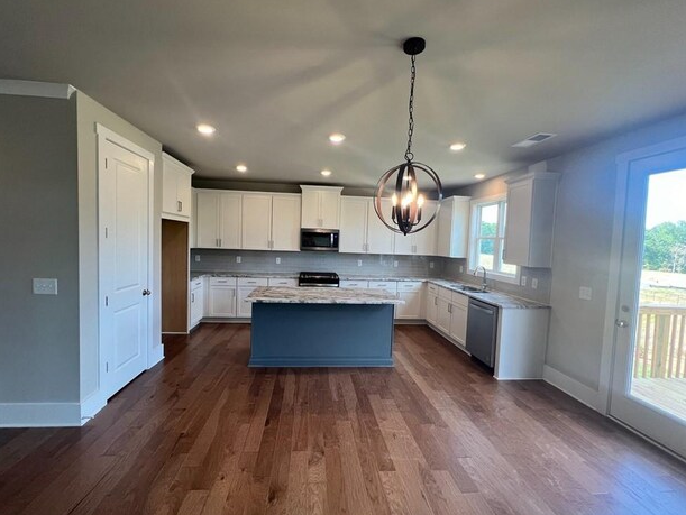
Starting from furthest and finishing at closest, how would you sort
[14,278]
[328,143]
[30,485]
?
[328,143] → [14,278] → [30,485]

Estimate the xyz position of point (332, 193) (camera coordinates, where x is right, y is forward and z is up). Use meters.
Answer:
(-0.20, 5.55, 1.19)

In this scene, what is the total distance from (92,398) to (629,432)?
15.0 feet

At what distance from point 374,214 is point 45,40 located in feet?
15.5

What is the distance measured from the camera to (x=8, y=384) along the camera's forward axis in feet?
7.56

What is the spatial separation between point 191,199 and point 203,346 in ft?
7.82

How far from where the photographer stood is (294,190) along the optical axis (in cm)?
581

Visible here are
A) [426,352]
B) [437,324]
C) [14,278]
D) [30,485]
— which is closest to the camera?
[30,485]

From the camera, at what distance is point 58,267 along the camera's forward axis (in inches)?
91.1

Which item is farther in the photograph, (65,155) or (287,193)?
(287,193)

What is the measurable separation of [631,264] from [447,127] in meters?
2.04

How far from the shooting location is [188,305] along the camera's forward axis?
4.57 metres

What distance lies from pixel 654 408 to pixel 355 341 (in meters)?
2.71

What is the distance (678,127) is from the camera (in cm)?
242

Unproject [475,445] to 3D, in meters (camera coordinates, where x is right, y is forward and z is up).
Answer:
(1.01, 2.34, -1.45)

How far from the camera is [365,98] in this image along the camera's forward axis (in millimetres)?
2266

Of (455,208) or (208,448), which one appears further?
(455,208)

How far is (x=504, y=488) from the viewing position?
1.94 meters

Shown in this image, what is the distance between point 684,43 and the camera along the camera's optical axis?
1.57 metres

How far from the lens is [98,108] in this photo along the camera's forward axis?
2.47 m

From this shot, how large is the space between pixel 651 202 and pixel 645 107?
2.68ft

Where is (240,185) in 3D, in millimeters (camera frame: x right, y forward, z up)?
(-1962, 5691, 1378)

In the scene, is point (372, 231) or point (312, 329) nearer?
point (312, 329)
